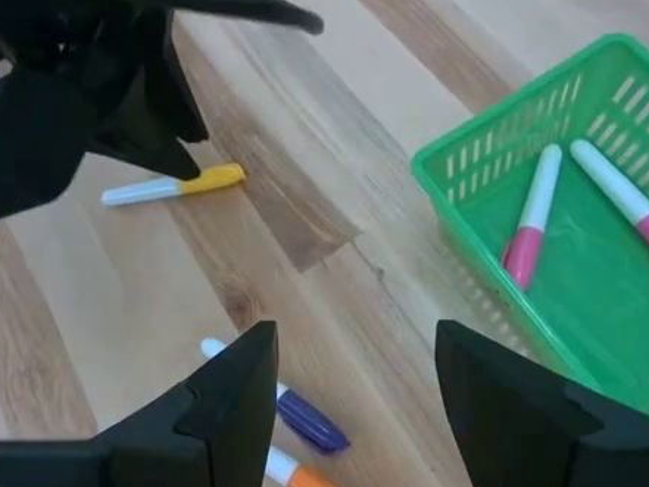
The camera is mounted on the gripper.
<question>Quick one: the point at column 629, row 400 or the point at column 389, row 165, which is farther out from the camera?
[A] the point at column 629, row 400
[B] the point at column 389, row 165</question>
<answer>B</answer>
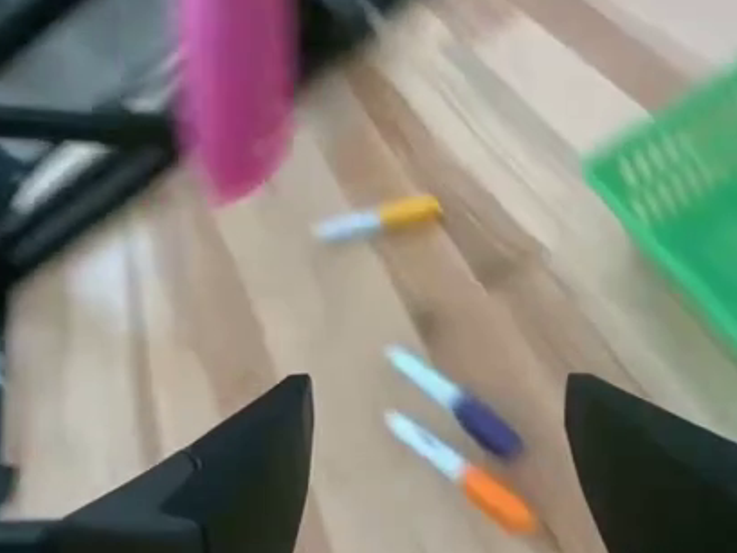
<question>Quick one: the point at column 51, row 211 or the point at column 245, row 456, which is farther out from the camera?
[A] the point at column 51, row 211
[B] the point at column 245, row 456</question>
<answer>A</answer>
